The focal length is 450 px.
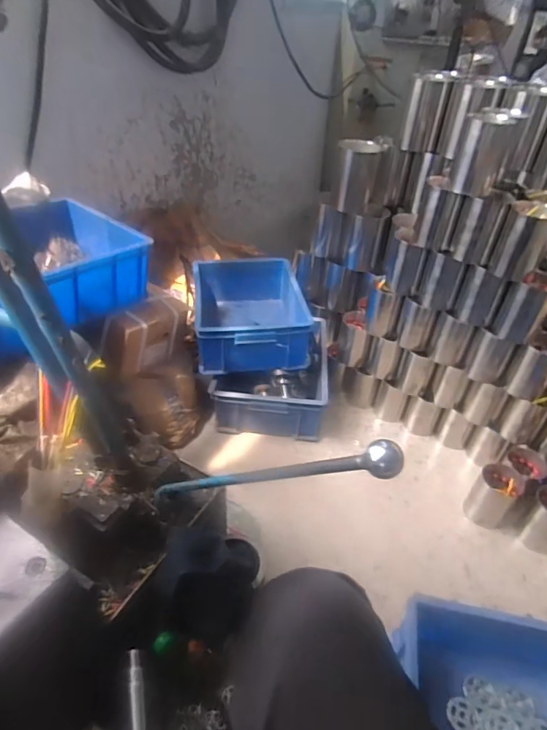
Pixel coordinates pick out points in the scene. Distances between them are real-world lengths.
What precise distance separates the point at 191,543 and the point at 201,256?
3.207ft

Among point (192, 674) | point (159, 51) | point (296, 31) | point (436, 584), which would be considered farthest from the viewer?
point (296, 31)

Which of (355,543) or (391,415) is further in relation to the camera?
(391,415)

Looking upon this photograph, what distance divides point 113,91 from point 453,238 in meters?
0.90

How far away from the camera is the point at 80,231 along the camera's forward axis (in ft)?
3.33

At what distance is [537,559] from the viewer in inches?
36.85

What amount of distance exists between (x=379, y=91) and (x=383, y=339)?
134.7cm

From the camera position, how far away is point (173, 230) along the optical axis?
1412 mm

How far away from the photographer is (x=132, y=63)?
3.683 feet

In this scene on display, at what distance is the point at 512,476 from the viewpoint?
0.95m

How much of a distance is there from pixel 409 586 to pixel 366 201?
0.92m

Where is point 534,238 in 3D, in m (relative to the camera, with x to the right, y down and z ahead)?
(0.482, -0.232, 0.826)

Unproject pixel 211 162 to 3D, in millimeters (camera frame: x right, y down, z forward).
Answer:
(-210, -689, 1524)

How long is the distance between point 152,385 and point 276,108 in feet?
4.00

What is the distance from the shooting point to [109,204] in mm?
1239

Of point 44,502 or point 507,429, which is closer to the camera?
point 44,502

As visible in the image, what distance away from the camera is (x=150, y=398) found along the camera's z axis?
1019 mm

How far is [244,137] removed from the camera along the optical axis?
1.62 meters

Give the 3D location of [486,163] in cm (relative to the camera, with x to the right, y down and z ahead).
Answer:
(39.1, -37.0, 82.4)

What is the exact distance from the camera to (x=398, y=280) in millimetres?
1035

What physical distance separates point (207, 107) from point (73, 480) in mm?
1235

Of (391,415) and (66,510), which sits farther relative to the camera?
(391,415)

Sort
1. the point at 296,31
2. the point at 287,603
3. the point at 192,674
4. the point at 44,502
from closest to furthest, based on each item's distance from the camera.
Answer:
the point at 287,603, the point at 44,502, the point at 192,674, the point at 296,31
